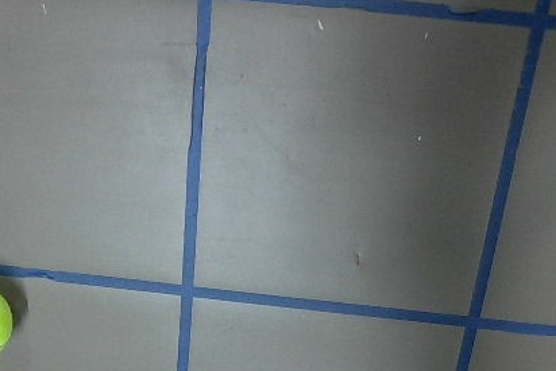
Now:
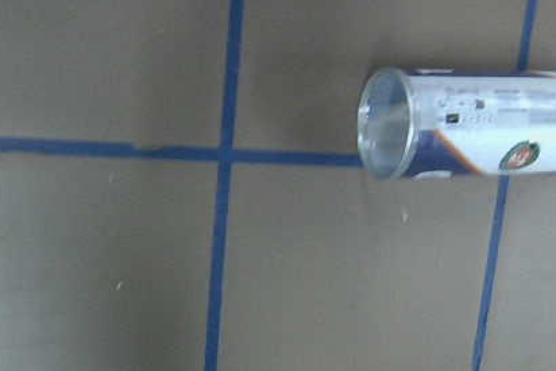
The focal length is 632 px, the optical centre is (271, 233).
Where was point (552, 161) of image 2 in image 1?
out of view
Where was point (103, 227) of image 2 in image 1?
[412, 81]
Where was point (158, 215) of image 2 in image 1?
[464, 74]
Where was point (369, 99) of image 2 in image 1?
out of view
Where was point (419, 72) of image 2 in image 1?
out of view
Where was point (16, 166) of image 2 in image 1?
[346, 20]
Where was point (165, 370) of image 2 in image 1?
[449, 222]
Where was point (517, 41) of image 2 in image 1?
out of view
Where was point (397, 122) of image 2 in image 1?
out of view
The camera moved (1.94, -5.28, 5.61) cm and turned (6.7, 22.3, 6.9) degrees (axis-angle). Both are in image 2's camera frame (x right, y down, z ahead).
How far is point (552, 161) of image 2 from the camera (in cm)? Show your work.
In image 1: out of view, so can't triangulate
Depth by eye ≈ 44.8 cm
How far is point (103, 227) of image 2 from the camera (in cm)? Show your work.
In image 1: (412, 81)
Lens distortion: small
Corrected for the turn = (412, 81) rotated by (-6.7, -22.3, -6.9) degrees = (148, 158)
Parallax in y = 158 - 227 = -69 px
Pixels from centre = 158 - 233 = -75 px
Depth = (focal length · move down - pixels from centre · move ahead) / parallax = (632 · (-5.28) - (-75) · 5.61) / (-69) = (-3336.96 - (-420.75)) / (-69) = -2916.21 / (-69) = 42.3 cm
